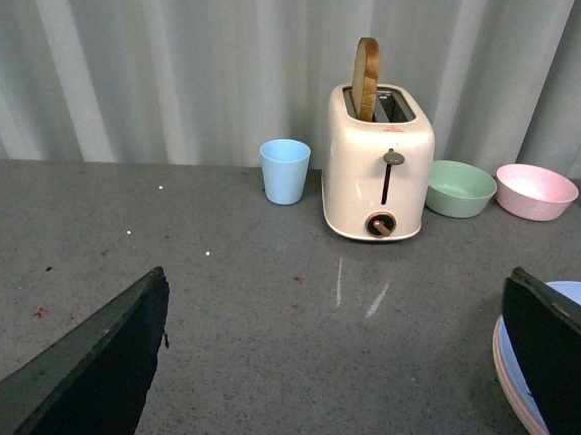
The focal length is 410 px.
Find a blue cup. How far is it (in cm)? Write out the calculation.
Position in the image: (284, 156)
Endpoints: (285, 139), (285, 204)
Size in pixels = 204 - 139 = 65 px
True size ≈ 10.3 cm
Depth = focal length × true size / size in pixels = 410 × 10.3 / 65 = 65.0 cm
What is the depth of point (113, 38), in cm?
65.3
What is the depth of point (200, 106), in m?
0.706
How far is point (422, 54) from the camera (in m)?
0.656
